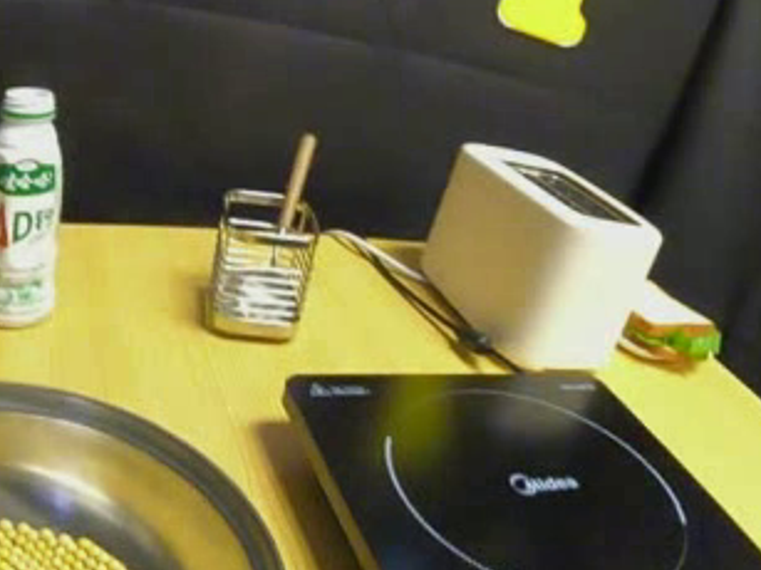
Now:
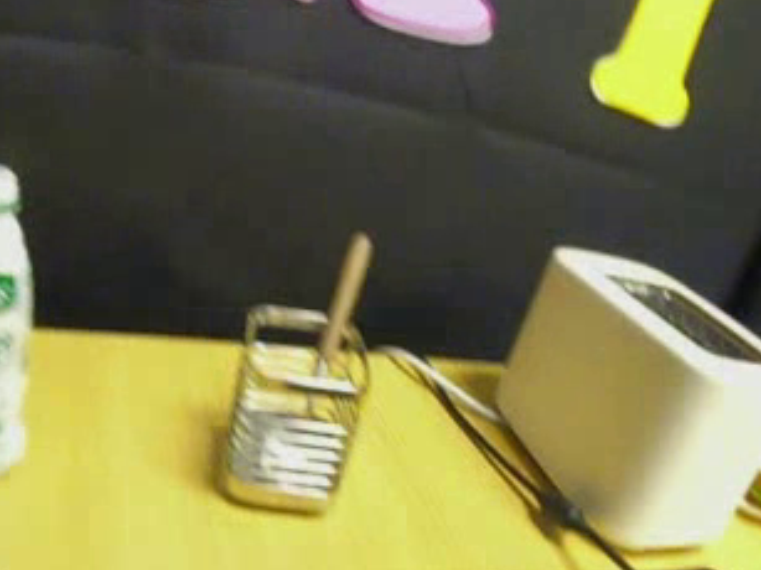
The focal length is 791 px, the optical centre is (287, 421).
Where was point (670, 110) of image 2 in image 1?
[568, 33]
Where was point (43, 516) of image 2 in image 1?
[74, 350]
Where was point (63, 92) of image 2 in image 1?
[60, 34]
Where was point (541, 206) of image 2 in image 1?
[461, 116]
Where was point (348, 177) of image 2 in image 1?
[298, 95]
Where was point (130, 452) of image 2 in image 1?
[134, 305]
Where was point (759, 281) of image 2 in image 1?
[658, 179]
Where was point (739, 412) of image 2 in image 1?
[609, 261]
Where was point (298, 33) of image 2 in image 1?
out of view
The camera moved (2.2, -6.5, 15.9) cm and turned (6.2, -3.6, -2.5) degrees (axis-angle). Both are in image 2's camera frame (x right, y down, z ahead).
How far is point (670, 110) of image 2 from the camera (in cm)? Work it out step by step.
Same point in image 1: (568, 33)
Lens distortion: too large to triangulate
Estimated depth: about 76.7 cm
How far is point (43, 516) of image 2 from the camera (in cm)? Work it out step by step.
Same point in image 1: (74, 350)
Lens distortion: too large to triangulate
Estimated depth: about 45.1 cm
